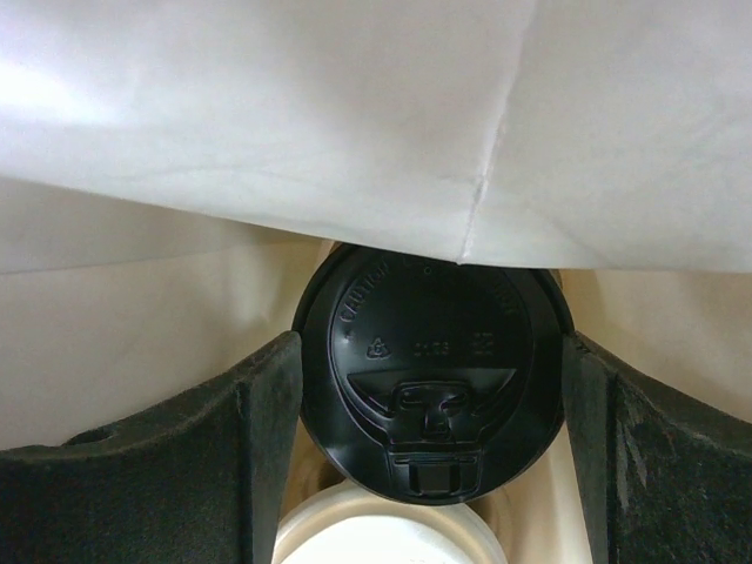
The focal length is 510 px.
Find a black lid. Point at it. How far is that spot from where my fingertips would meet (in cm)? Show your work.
Where the fingertips would meet: pixel (432, 342), depth ≈ 15.0 cm
Black lid: pixel (434, 414), depth ≈ 14.0 cm
Ahead = object depth - fingertip depth = 14.0 - 15.0 = -1.0 cm
Right of the fingertips ≈ 0.0 cm
Down from the fingertips ≈ 1.9 cm
Straight-line distance = √(ahead² + right² + down²) = √((-1.0)² + 0.0² + 1.9²) = 2.1 cm
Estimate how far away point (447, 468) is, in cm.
14.2
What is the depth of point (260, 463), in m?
0.105
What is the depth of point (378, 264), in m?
0.134
